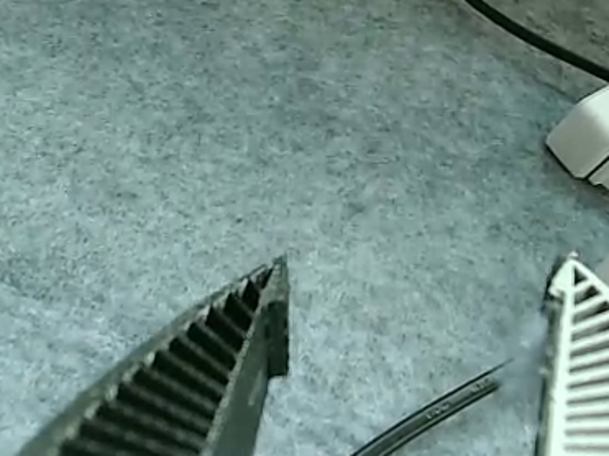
which of the surface at (71, 138) and the surface at (297, 54) does the camera see from farther away

surface at (297, 54)

How far from the camera would you say the surface at (74, 140) is (centimeters)? Round it.

24

How far do you reckon the surface at (71, 138) is from the surface at (38, 360) (centimeters)? Round it.

8

